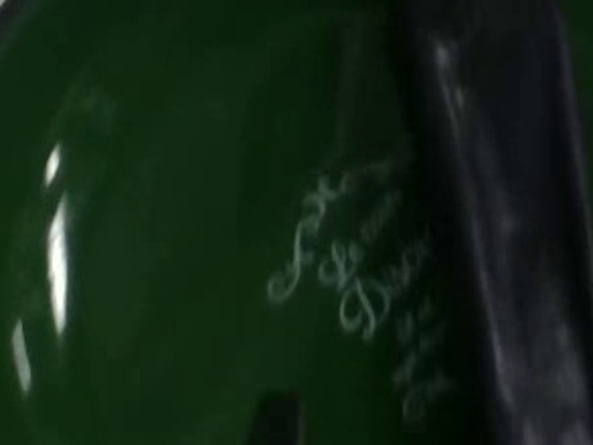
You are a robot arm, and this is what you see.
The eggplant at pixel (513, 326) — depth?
Approx. 10.8 inches
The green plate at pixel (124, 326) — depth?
Approx. 11.8 inches
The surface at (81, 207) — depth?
Approx. 12.0 inches
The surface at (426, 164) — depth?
Approx. 11.5 inches
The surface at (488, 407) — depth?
Approx. 10.7 inches
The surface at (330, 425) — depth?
Approx. 11.5 inches
